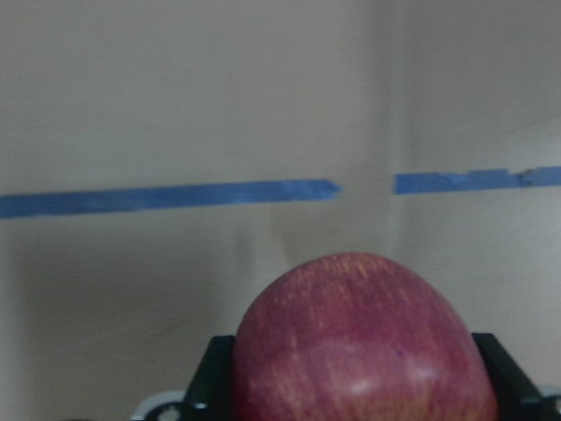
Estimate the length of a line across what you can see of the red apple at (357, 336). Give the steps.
Actual size ~ 7.0 cm
Edge pixels: (237, 336), (470, 336)
Size in pixels = 470 - 237 = 233 px
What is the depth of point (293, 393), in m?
0.116
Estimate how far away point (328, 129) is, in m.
0.206
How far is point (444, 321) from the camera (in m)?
0.133
